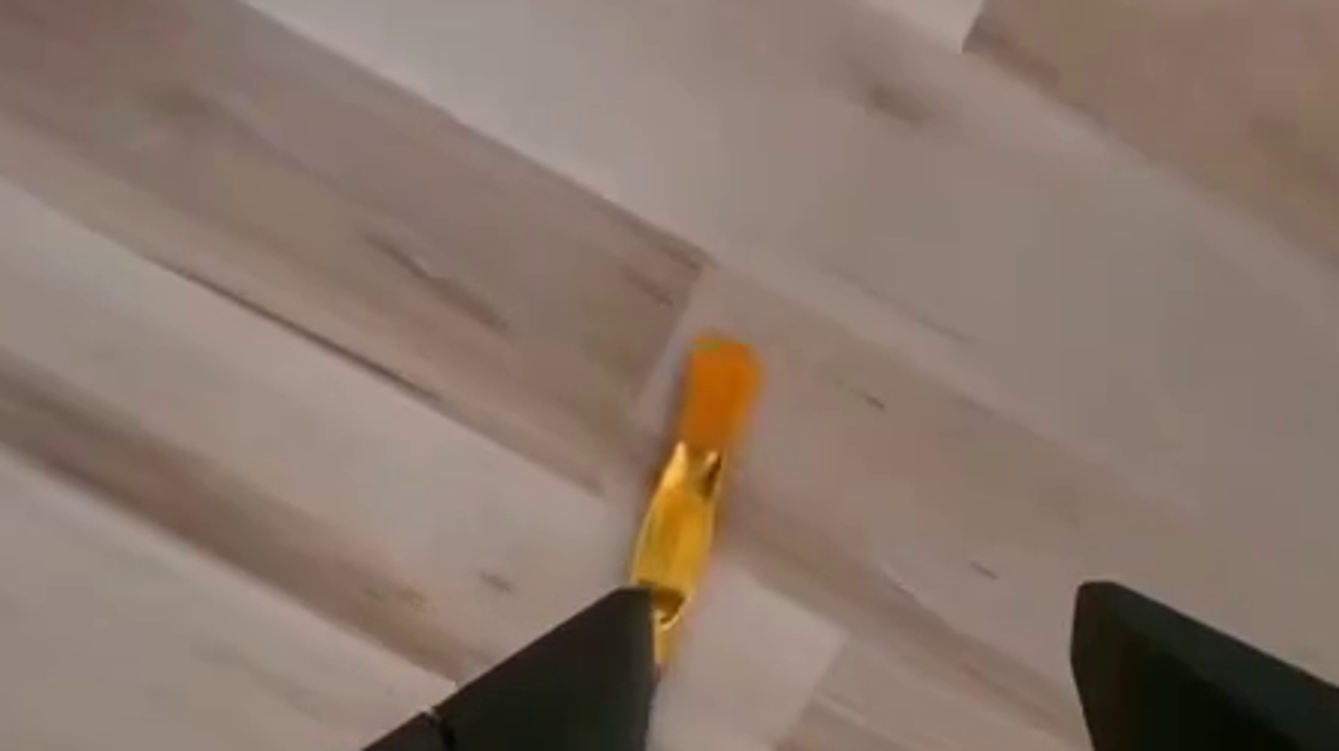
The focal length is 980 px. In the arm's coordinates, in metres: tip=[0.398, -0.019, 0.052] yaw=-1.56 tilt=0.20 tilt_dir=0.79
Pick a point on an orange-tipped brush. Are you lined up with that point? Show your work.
Orange-tipped brush: at (719, 393)
Going straight down, the gripper lands at: (899, 493)
Error right in the picture ≈ -0.030 m
Error up in the picture ≈ 0.016 m
Picture right, in the arm's axes = (cos(yaw), sin(yaw)) = (cos(-1.56), sin(-1.56)) = (0.011, -1.000)
Picture up, in the arm's axes = (-sin(yaw), cos(yaw)) = (1.000, 0.011)
Move = error right * picture right + error up * picture up = -0.030 * (0.011, -1.000) + 0.016 * (1.000, 0.011) = (0.016, 0.030) m
New position = tip + move = (0.398, -0.019) + (0.016, 0.030) = (0.414, 0.011) m
Length of the move = sqrt(0.016^2 + 0.030^2) = 0.034 m
Lined up (within 0.02 m)? 0.034 >= 0.02, so no
